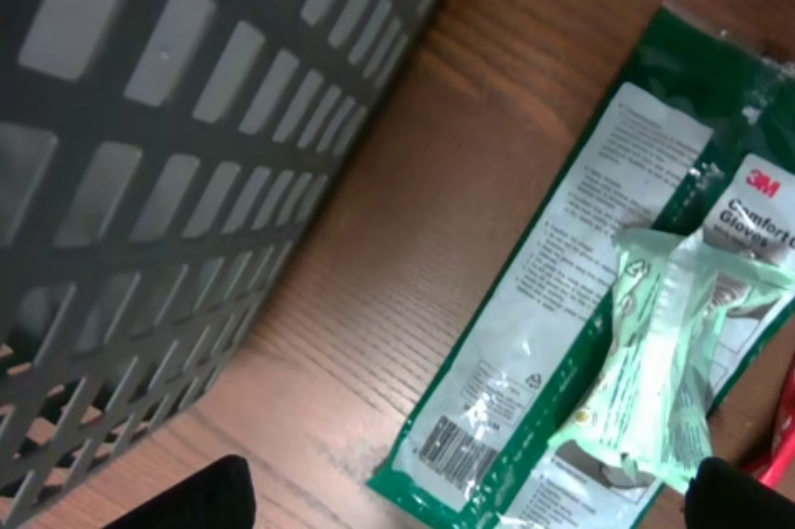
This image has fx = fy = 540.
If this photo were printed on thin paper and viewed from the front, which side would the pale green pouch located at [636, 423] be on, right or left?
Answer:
Right
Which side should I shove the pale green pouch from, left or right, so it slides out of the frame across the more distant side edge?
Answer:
Right
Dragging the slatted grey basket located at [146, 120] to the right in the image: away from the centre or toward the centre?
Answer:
Toward the centre
